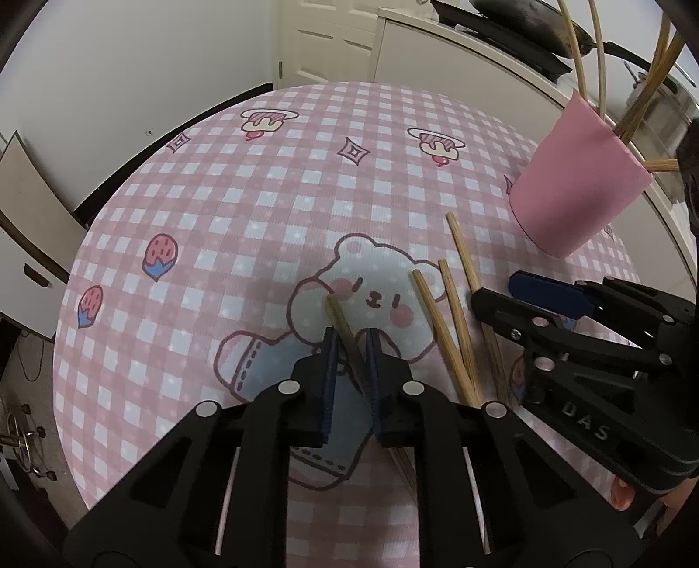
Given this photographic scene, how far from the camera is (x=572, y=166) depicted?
11.8 centimetres

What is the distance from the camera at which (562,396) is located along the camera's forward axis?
0.054 metres

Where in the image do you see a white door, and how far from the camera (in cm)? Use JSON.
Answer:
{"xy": [328, 39], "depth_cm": 88.9}

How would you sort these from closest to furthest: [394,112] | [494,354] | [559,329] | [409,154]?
[559,329] < [494,354] < [409,154] < [394,112]

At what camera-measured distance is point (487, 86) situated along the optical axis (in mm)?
323

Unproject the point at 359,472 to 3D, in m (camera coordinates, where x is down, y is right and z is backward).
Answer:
(0.092, 0.003, -0.097)

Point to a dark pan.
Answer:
[524,22]

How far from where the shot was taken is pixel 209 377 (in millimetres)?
108

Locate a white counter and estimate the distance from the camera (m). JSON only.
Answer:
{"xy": [459, 57], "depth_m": 0.315}

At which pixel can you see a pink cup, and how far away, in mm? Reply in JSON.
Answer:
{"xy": [572, 192], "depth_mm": 126}

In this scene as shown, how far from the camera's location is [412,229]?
0.160 meters

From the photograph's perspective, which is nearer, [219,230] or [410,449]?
[410,449]

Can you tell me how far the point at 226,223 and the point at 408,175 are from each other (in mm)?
126

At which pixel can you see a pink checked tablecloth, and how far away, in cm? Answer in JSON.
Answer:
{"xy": [209, 184], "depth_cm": 16.0}

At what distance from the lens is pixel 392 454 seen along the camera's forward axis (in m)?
0.102

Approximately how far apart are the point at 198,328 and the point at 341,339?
7.3 centimetres

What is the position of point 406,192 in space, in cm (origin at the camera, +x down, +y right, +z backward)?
(-5.1, 3.7, -17.4)

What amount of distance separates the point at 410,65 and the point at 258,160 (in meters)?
0.398

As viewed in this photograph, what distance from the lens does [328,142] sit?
19.0 cm

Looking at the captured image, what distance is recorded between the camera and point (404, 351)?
126 millimetres

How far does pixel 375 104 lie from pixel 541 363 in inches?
9.88

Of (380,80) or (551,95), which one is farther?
(380,80)
